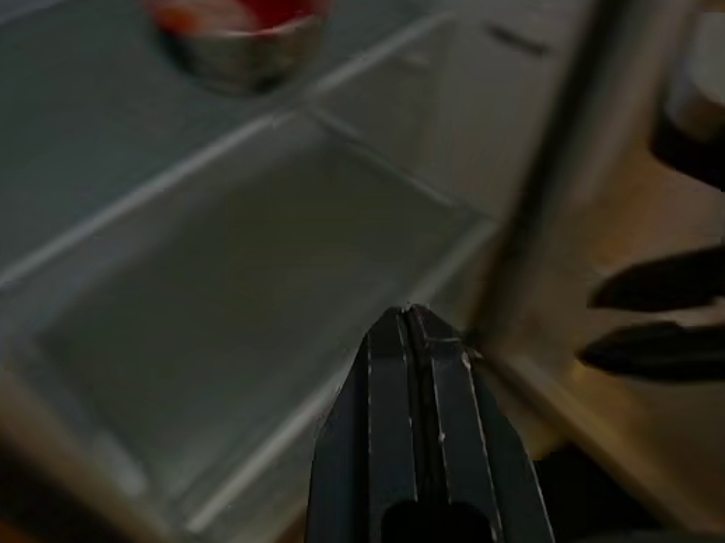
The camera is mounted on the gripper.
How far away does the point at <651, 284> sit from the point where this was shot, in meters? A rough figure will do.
about 0.26 m
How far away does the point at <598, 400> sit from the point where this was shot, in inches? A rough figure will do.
about 30 in
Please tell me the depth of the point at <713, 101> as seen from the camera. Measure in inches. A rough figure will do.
about 6 in
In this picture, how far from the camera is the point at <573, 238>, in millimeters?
about 617 mm
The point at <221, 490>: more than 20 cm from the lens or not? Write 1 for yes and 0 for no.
1
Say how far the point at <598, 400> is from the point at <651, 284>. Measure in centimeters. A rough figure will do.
about 56 cm
